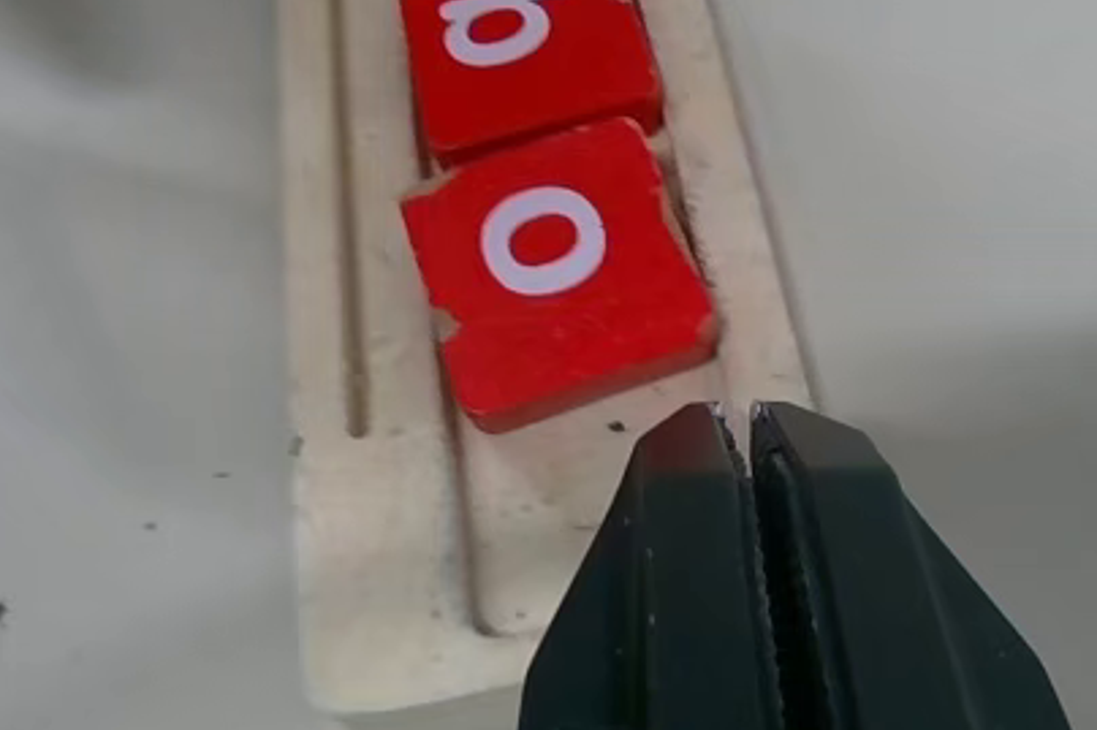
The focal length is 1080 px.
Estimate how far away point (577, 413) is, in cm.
12.4
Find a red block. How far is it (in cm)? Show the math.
Pixel: (566, 289)
Edge pixels: (437, 313), (676, 230)
Apparent span = √((676 - 437)² + (313 - 230)²) = 253 px
True span ≈ 2.9 cm
Distance = focal length × true span / apparent span = 1080 × 2.9 / 253 = 12.4 cm
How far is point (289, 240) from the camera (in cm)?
14.2
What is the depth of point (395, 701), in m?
0.114
